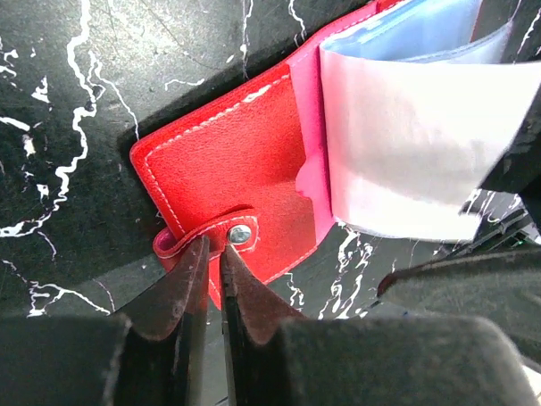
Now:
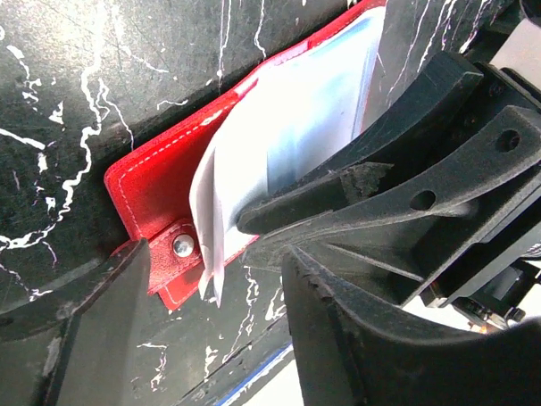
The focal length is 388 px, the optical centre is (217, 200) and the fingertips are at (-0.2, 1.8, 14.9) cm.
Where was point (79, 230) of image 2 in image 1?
[80, 222]
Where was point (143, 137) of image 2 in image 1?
[150, 122]
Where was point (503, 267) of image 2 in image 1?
out of view
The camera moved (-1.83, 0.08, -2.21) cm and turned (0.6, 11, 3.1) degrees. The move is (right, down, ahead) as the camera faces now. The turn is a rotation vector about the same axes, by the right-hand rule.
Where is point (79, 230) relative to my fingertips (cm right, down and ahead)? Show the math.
Same point in image 1: (80, 222)
Lens distortion: small
Without the rotation = (80, 222) rotated by (-0.6, -11, -3.1) degrees = (-9, 239)
Parallax in x = -9 - 79 = -88 px
Pixels from centre = -9 - 217 = -226 px
Depth = (focal length × move right - pixels from centre × move ahead) / parallax = (388 × (-1.83) - (-226) × (-2.21)) / (-88) = (-710.04 - 499.46) / (-88) = -1209.5 / (-88) = 13.7 cm
Right of the camera = (x - centre x) × depth / focal length = (79 - 217) × 13.7 / 388 = -4.9 cm
Down from the camera = (y - centre y) × depth / focal length = (230 - 200) × 13.7 / 388 = 1.1 cm
From the fingertips = (right, down, depth) - fingertips = (-4.9, 1.1, 13.7) - (-0.2, 1.8, 14.9) = (-4.7, -0.7, -1.2) cm
If I closed now, would that point be between the fingertips? maybe
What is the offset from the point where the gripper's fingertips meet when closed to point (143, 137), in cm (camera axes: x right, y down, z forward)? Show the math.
Same point in image 1: (150, 122)
Lens distortion: small
Without the rotation = (150, 122) rotated by (-0.6, -11, -3.1) degrees = (66, 128)
Parallax in x = 66 - 143 = -77 px
Pixels from centre = 66 - 217 = -151 px
Depth = (focal length × move right - pixels from centre × move ahead) / parallax = (388 × (-1.83) - (-151) × (-2.21)) / (-77) = (-710.04 - 333.71) / (-77) = -1043.75 / (-77) = 13.6 cm
Right of the camera = (x - centre x) × depth / focal length = (143 - 217) × 13.6 / 388 = -2.6 cm
Down from the camera = (y - centre y) × depth / focal length = (137 - 200) × 13.6 / 388 = -2.2 cm
From the fingertips = (right, down, depth) - fingertips = (-2.6, -2.2, 13.6) - (-0.2, 1.8, 14.9) = (-2.4, -4.0, -1.3) cm
If I closed now, would that point be between the fingertips? no
